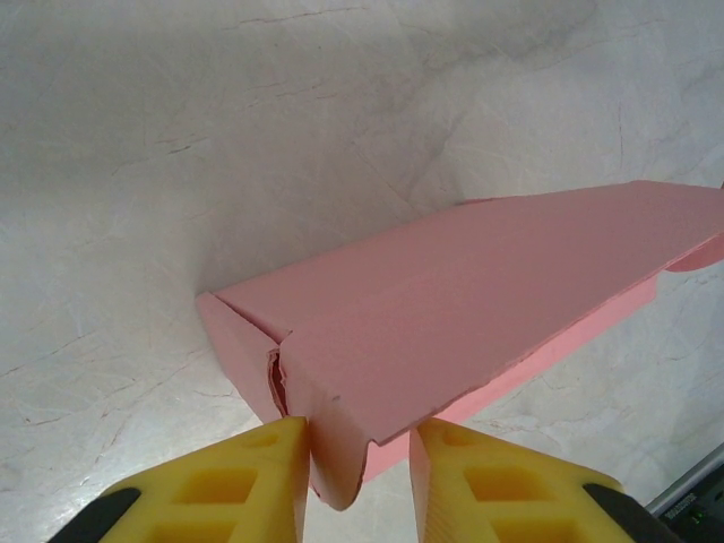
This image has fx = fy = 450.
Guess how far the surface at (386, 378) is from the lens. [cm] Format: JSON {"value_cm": 8.3}
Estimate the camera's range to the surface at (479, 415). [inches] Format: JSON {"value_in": 10.8}
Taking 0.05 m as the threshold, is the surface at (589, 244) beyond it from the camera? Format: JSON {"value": true}
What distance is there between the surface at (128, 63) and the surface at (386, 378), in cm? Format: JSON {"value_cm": 16.2}
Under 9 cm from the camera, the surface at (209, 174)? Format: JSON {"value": false}
